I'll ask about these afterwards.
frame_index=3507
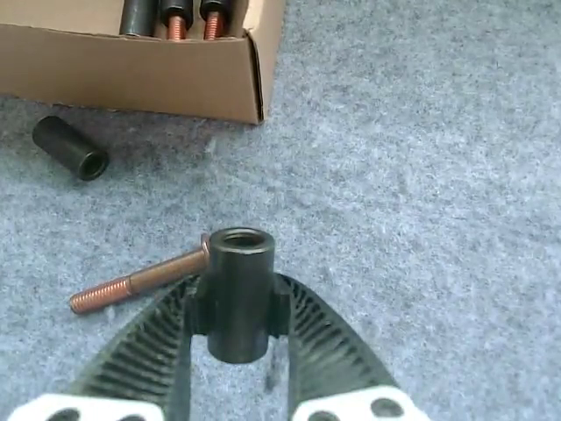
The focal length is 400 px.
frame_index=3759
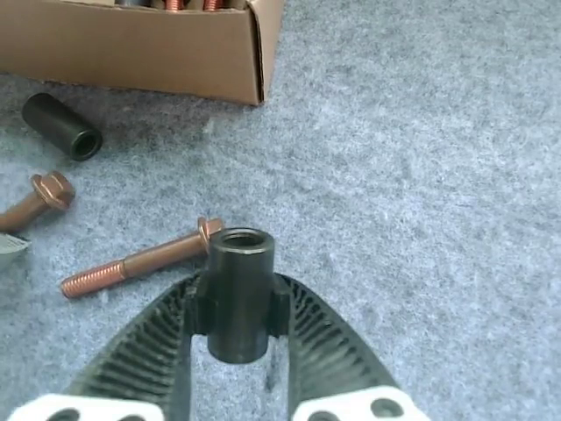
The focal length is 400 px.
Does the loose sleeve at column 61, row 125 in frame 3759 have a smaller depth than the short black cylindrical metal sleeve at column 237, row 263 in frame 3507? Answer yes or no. no
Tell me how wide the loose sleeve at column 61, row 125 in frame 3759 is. about 1.8 cm
